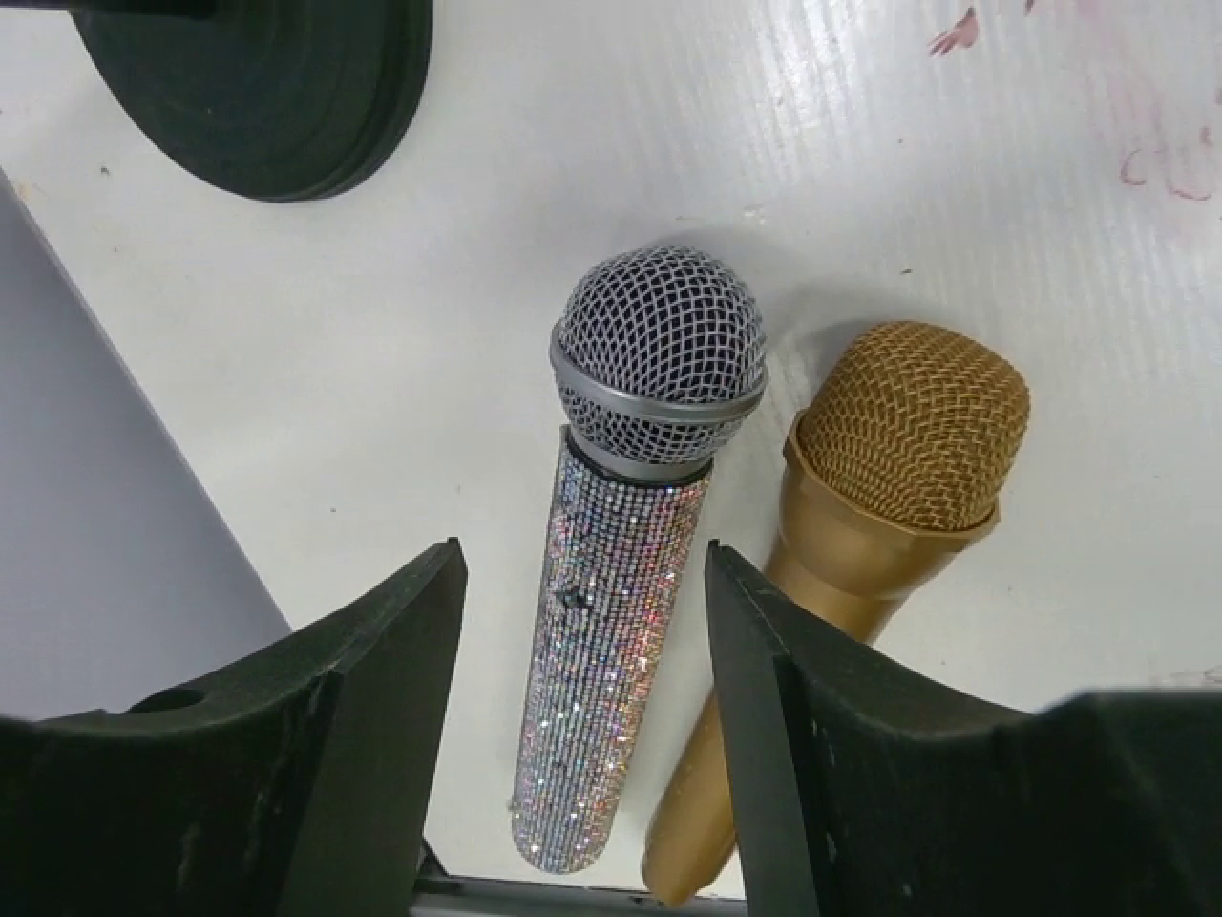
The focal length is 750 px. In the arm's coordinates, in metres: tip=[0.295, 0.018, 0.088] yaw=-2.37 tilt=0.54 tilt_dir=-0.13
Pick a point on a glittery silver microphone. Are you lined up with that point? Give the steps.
Glittery silver microphone: at (611, 631)
Spot straight below the gripper: (638, 488)
Gap right in the picture ≈ -0.008 m
Gap up in the picture ≈ -0.047 m
Picture right, in the arm's axes = (cos(yaw), sin(yaw)) = (cos(-2.37), sin(-2.37)) = (-0.717, -0.697)
Picture up, in the arm's axes = (-sin(yaw), cos(yaw)) = (0.697, -0.717)
Move = gap right × picture right + gap up × picture up = -0.008 × (-0.717, -0.697) + (-0.047) × (0.697, -0.717) = (-0.027, 0.039) m
Goal = tip + move = (0.295, 0.018) + (-0.027, 0.039) = (0.268, 0.057) m
Distance to move = √((-0.027)² + 0.039²) = 0.047 m
Lined up (within 0.02 m)? 0.047 ≥ 0.02, so no
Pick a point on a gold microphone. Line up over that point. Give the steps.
Gold microphone: at (896, 459)
Spot straight below the gripper: (638, 488)
Gap right in the picture ≈ 0.056 m
Gap up in the picture ≈ 0.017 m
Picture right, in the arm's axes = (cos(yaw), sin(yaw)) = (cos(-2.37), sin(-2.37)) = (-0.717, -0.697)
Picture up, in the arm's axes = (-sin(yaw), cos(yaw)) = (0.697, -0.717)
Move = gap right × picture right + gap up × picture up = 0.056 × (-0.717, -0.697) + 0.017 × (0.697, -0.717) = (-0.028, -0.051) m
Goal = tip + move = (0.295, 0.018) + (-0.028, -0.051) = (0.267, -0.033) m
Distance to move = √((-0.028)² + (-0.051)²) = 0.058 m
Lined up to begin with (within 0.02 m)? 0.058 ≥ 0.02, so no
